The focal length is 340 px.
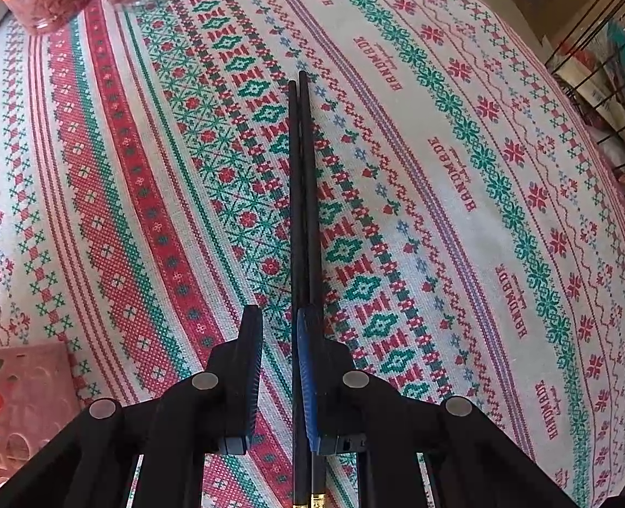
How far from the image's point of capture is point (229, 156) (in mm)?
134

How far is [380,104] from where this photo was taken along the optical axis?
0.145 metres

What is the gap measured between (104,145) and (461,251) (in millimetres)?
170

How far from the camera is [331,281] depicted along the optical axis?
0.132m

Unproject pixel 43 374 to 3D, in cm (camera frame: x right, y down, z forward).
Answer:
(-10.9, 5.3, 9.9)

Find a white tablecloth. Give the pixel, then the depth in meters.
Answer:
(427,168), 0.143 meters

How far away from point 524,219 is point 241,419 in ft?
0.507

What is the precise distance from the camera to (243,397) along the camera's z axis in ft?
0.259

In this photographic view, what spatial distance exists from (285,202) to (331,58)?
3.14 inches

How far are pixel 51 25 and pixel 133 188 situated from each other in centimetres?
14.3

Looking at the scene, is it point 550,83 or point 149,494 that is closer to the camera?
point 149,494

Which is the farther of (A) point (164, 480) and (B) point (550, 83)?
(B) point (550, 83)

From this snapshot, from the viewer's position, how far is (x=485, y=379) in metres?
0.133

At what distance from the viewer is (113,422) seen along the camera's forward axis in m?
0.062

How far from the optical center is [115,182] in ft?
0.415

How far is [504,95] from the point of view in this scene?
0.511 ft

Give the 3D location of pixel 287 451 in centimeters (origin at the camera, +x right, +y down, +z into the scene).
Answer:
(-0.8, 8.2, 12.1)

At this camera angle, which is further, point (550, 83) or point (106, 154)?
point (550, 83)
